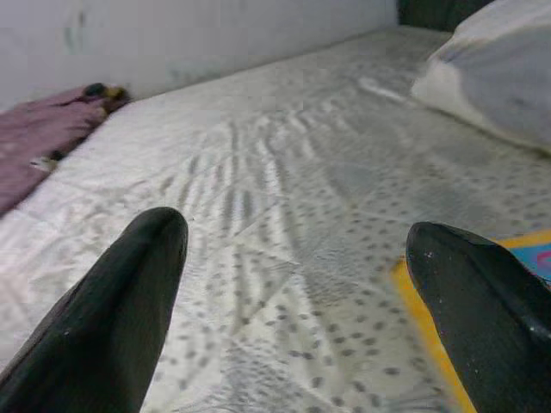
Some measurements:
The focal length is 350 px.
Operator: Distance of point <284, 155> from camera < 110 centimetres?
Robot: yes
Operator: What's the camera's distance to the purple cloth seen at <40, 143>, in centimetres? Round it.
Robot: The camera is 97 centimetres from the purple cloth seen at <40, 143>.
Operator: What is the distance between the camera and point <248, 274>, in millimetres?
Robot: It's 354 millimetres away.
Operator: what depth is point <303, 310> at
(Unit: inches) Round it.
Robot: 12 inches, roughly.
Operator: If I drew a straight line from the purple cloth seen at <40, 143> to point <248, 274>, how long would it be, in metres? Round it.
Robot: Close to 0.91 metres.
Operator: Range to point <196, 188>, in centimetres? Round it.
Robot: Its depth is about 56 centimetres.
